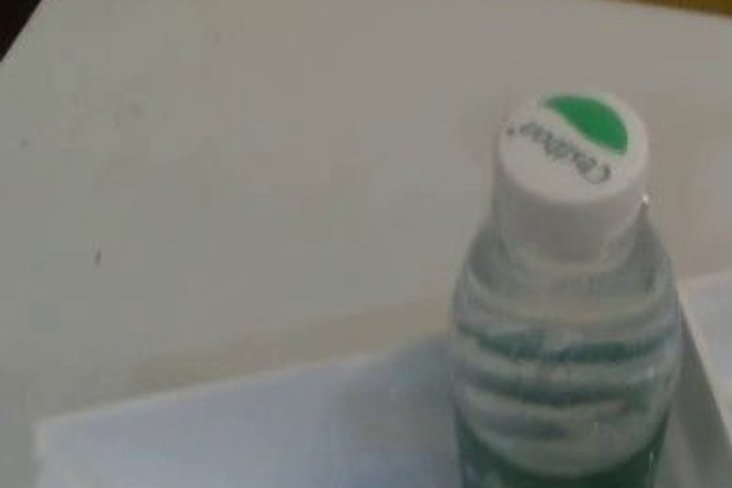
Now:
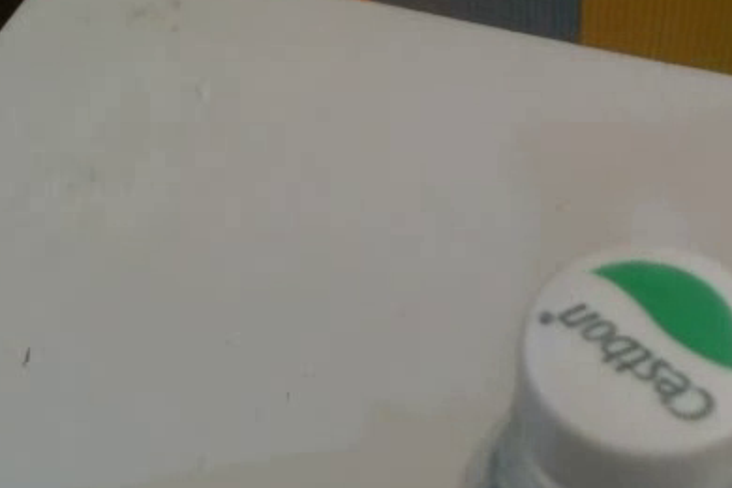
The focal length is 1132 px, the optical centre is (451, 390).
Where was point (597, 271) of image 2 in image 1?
[541, 103]
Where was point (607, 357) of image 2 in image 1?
[548, 152]
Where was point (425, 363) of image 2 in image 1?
[420, 249]
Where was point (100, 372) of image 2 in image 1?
[157, 268]
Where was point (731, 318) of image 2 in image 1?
[621, 124]
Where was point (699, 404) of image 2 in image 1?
[601, 174]
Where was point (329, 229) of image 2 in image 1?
[335, 147]
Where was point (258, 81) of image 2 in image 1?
[266, 28]
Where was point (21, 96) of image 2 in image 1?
[68, 49]
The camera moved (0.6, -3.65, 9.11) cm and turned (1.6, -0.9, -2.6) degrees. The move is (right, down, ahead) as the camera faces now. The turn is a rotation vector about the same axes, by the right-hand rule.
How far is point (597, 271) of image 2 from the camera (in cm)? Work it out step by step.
Same point in image 1: (541, 103)
Lens distortion: small
Without the rotation = (541, 103) rotated by (-1.6, 0.9, 2.6) degrees = (570, 141)
Disparity in y = 141 - 271 = -130 px
Pixels from centre = 141 - 390 = -249 px
Depth = (focal length · move down - pixels from centre · move ahead) / disparity = (1132 · (-3.65) - (-249) · 9.11) / (-130) = (-4131.8 - (-2268.39)) / (-130) = -1863.41 / (-130) = 14.3 cm
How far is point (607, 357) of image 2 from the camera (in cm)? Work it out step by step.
Same point in image 1: (548, 152)
Lens distortion: small
Without the rotation = (548, 152) rotated by (-1.6, 0.9, 2.6) degrees = (575, 189)
Disparity in y = 189 - 357 = -168 px
Pixels from centre = 189 - 390 = -201 px
Depth = (focal length · move down - pixels from centre · move ahead) / disparity = (1132 · (-3.65) - (-201) · 9.11) / (-168) = (-4131.8 - (-1831.11)) / (-168) = -2300.69 / (-168) = 13.7 cm
